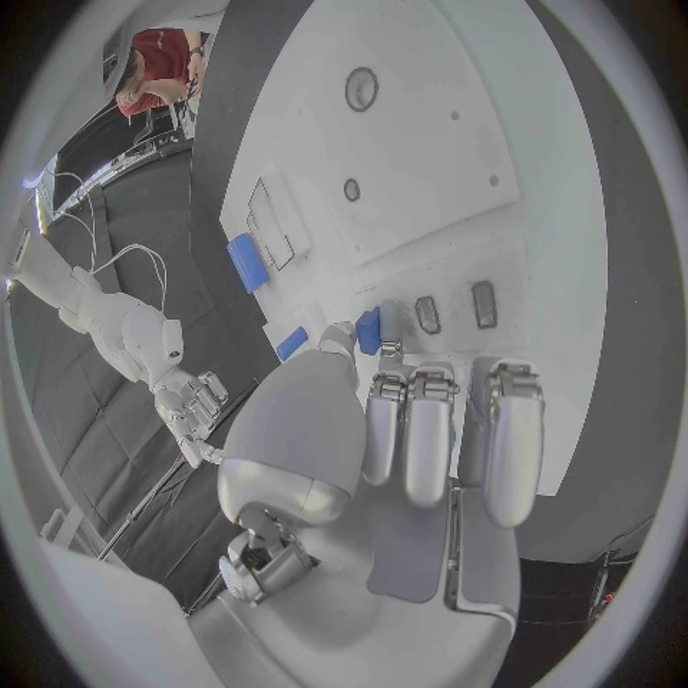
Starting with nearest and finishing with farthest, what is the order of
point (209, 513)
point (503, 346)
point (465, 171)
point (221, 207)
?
1. point (465, 171)
2. point (503, 346)
3. point (221, 207)
4. point (209, 513)

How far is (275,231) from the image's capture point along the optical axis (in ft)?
0.535

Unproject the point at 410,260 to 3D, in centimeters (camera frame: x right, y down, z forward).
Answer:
(4.2, -4.5, 12.0)

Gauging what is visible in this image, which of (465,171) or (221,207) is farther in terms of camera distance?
(221,207)

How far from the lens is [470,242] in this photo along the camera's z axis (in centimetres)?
9.2

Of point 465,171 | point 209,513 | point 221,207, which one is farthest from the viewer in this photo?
point 209,513

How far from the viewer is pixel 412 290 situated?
0.122 metres

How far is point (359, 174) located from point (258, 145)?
12.8cm

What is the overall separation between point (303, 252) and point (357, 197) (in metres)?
0.084

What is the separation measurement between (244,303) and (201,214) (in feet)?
0.711

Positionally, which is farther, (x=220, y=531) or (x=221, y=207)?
(x=220, y=531)

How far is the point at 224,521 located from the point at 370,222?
1286 mm

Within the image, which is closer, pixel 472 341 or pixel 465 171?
pixel 465 171

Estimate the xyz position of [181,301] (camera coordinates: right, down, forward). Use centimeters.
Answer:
(-86.8, -17.8, 78.4)

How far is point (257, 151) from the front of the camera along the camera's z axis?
150mm

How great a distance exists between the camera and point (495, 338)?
0.325 feet

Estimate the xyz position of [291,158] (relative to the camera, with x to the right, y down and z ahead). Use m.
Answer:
(-0.047, -0.125, 0.131)

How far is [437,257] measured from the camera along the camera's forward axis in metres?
0.108

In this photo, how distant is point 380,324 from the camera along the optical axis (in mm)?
128

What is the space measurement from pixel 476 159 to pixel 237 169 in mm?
259

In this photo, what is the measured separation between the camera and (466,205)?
79mm

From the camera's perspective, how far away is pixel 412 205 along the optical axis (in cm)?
9.6

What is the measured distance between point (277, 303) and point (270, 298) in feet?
0.058
